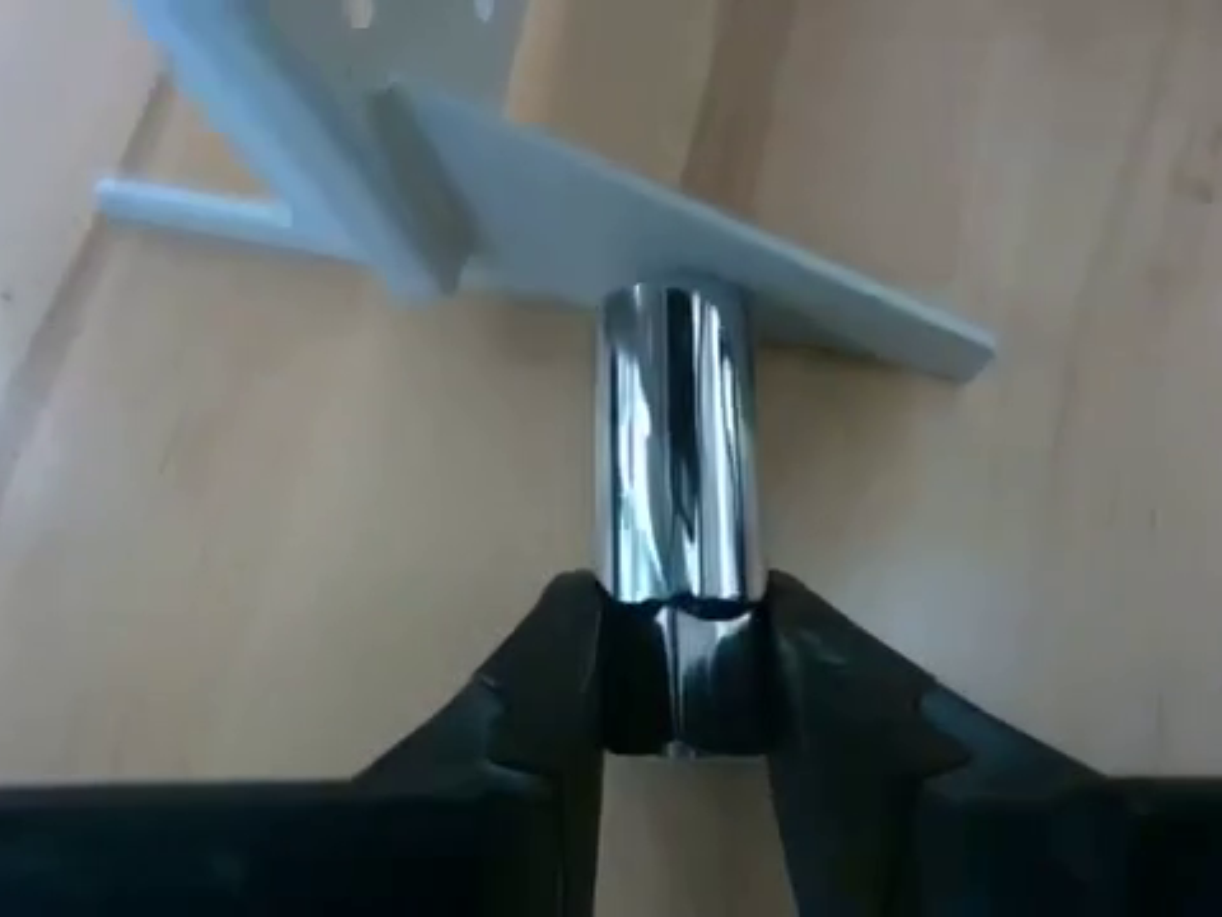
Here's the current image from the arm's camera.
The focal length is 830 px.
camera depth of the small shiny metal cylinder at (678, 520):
3.7 inches
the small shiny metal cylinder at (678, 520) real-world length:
2.2 inches
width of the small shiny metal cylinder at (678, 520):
0.7 inches
